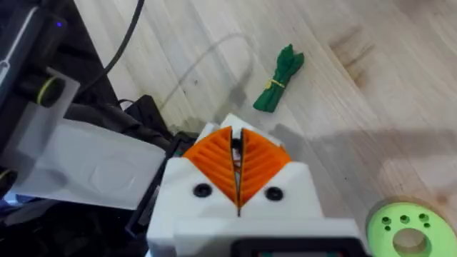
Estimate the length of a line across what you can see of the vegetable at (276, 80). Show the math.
Actual size ≈ 9.2 cm
Endpoints: (259, 110), (294, 52)
Apparent size = √((294 - 259)² + (110 - 52)²) = 68 px
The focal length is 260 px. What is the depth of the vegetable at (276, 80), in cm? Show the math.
Depth = focal length × actual size / apparent size = 260 × 9.2 / 68 = 35.2 cm
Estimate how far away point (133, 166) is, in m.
0.208
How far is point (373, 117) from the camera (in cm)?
33.8
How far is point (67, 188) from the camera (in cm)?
18.2
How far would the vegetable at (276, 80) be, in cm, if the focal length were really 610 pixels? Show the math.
Depth = focal length × actual size / apparent size = 610 × 9.2 / 68 = 82.5 cm
